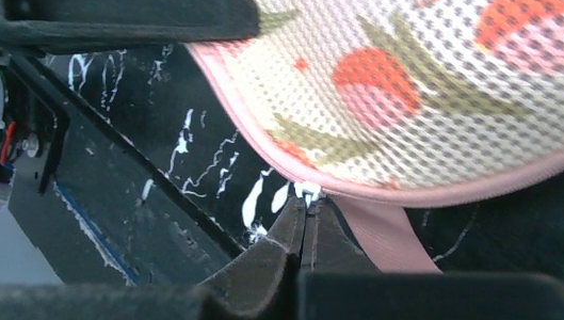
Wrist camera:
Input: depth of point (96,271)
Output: 329 millimetres
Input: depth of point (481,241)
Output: 159 millimetres
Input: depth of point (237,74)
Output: 158 millimetres
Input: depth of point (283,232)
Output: 112 millimetres
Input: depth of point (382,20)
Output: 120 millimetres
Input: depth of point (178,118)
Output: 274 millimetres
